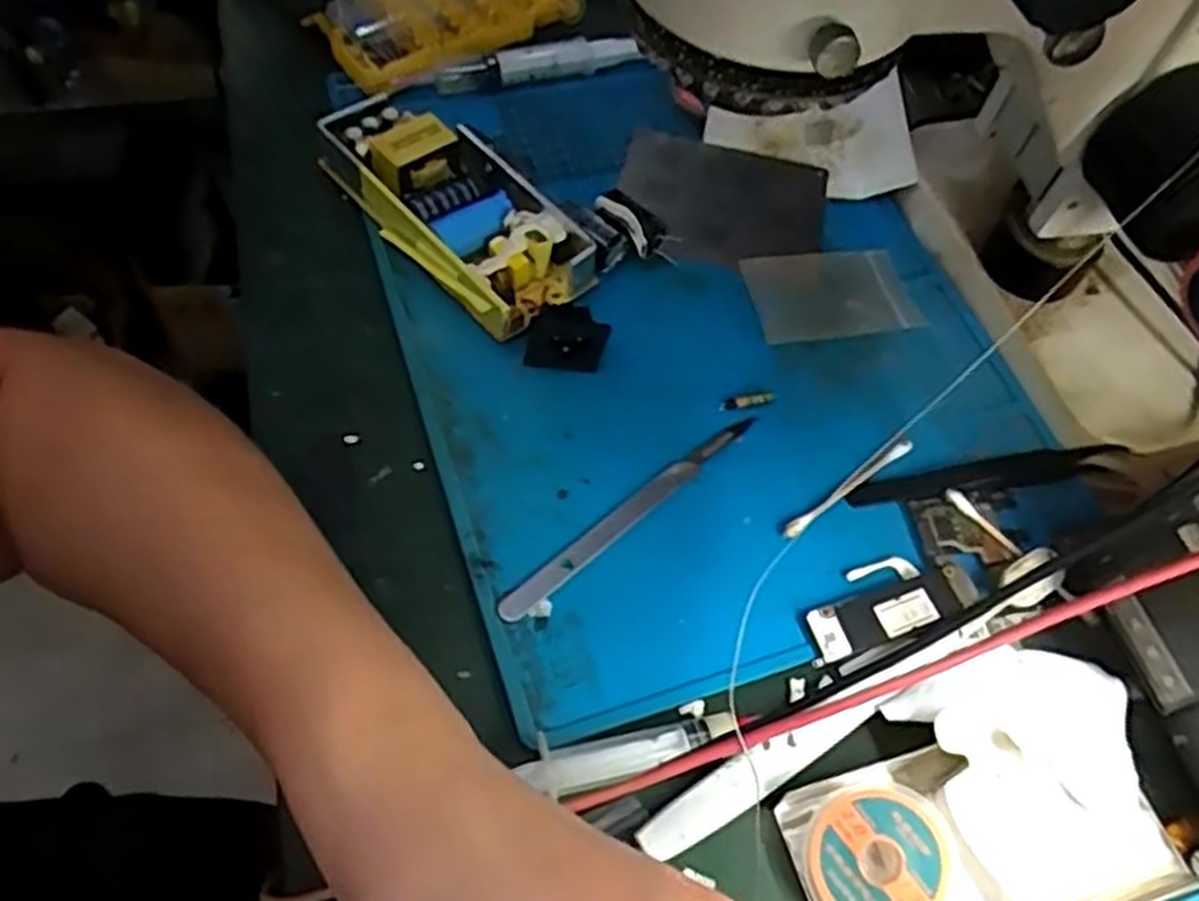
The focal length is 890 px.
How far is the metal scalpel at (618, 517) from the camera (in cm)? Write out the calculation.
Opposite edges: (500, 619), (752, 417)
Actual span ≈ 12.1 cm
Apparent span = sqrt((752 - 500)^2 + (619 - 417)^2) = 323 px
Distance from the camera = focal length * actual span / apparent span = 890 * 12.1 / 323 = 33.3 cm
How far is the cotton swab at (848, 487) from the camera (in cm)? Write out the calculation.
Opposite edges: (783, 537), (909, 440)
Actual span ≈ 6.2 cm
Apparent span = sqrt((909 - 783)^2 + (537 - 440)^2) = 159 px
Distance from the camera = focal length * actual span / apparent span = 890 * 6.2 / 159 = 34.7 cm
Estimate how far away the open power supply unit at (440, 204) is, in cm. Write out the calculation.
Opposite edges: (343, 108), (561, 303)
Actual span ≈ 13.0 cm
Apparent span = sqrt((561 - 343)^2 + (303 - 108)^2) = 292 px
Distance from the camera = focal length * actual span / apparent span = 890 * 13.0 / 292 = 39.6 cm
